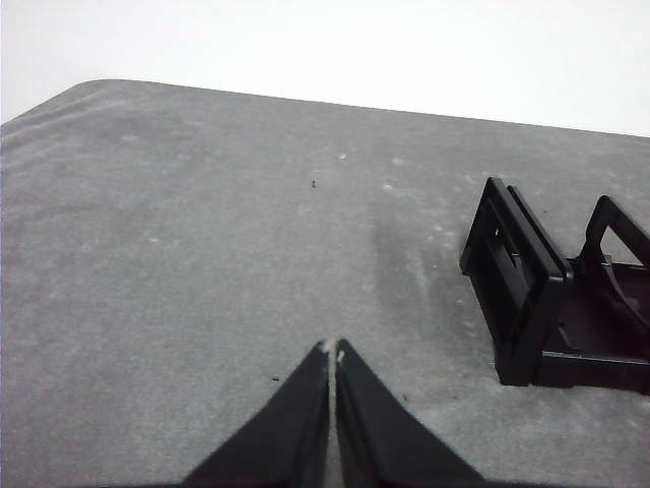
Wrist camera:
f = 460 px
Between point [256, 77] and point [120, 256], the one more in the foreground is point [120, 256].
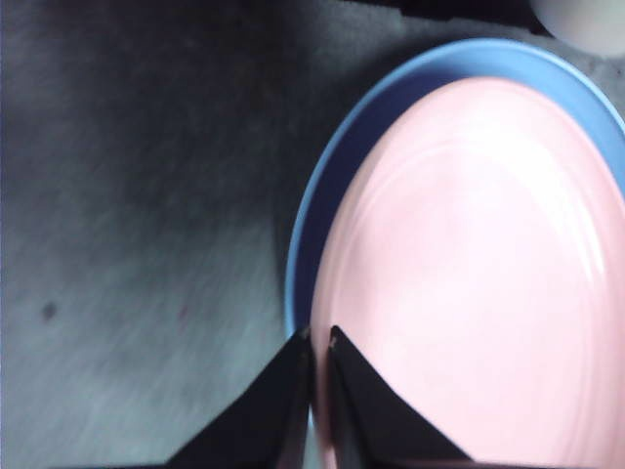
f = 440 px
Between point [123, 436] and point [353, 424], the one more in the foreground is point [353, 424].
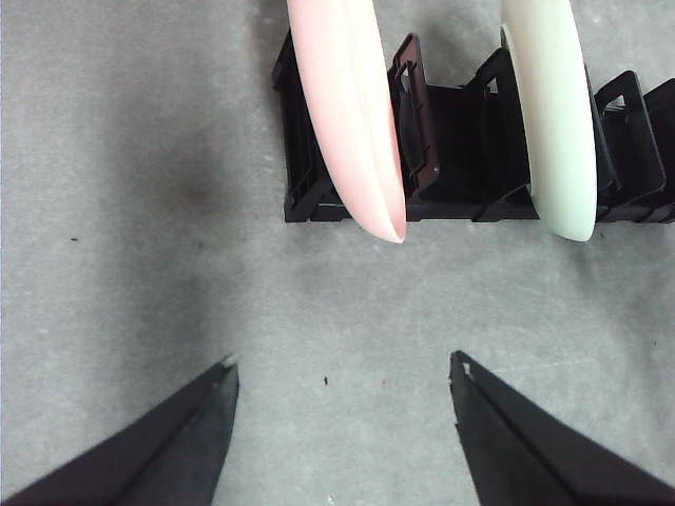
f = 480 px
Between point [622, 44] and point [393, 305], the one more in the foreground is point [393, 305].
